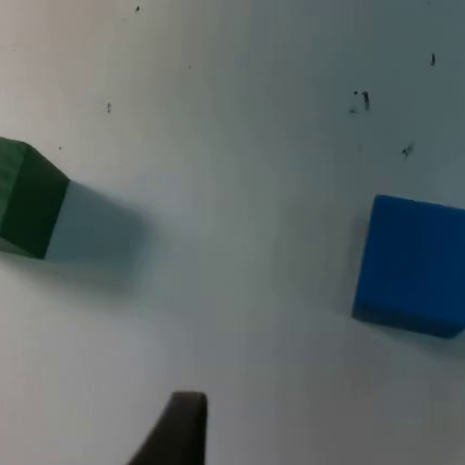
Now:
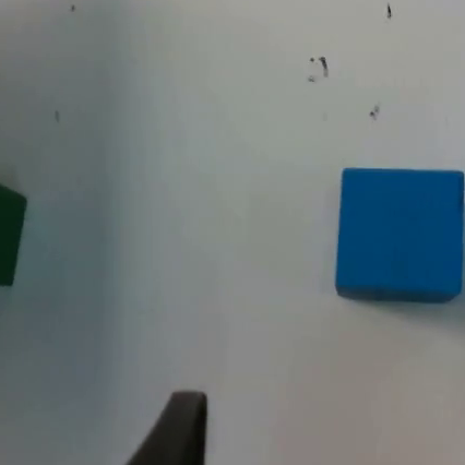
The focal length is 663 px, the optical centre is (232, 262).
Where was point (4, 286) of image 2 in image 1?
[36, 259]
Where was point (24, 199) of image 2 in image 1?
[67, 179]
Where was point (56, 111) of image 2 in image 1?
[108, 104]
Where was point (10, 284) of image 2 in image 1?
[42, 259]
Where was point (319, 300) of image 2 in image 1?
[331, 316]
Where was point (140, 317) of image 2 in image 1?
[160, 306]
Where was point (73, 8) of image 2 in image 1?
[139, 11]
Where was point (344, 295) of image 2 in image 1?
[358, 316]
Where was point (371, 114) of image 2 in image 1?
[404, 151]
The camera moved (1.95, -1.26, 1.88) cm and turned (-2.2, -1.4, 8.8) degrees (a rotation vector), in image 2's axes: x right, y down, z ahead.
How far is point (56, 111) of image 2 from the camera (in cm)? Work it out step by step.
Same point in image 1: (108, 104)
Lens distortion: small
Without the rotation = (108, 104) rotated by (2.2, 1.4, -8.8) degrees = (99, 98)
Parallax in x = 99 - 56 = 43 px
Pixels from centre = 99 - 232 = -133 px
Depth = (focal length × move right - pixels from centre × move ahead) / parallax = (663 × 1.95 - (-133) × 1.88) / 43 = (1292.85 - (-250.04)) / 43 = 1542.89 / 43 = 35.9 cm
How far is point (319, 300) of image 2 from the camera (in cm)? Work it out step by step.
Same point in image 1: (331, 316)
Lens distortion: small
Without the rotation = (331, 316) rotated by (2.2, 1.4, -8.8) degrees = (353, 274)
Parallax in x = 353 - 319 = 34 px
Pixels from centre = 353 - 232 = 121 px
Depth = (focal length × move right - pixels from centre × move ahead) / parallax = (663 × 1.95 - 121 × 1.88) / 34 = (1292.85 - 227.48) / 34 = 1065.37 / 34 = 31.3 cm
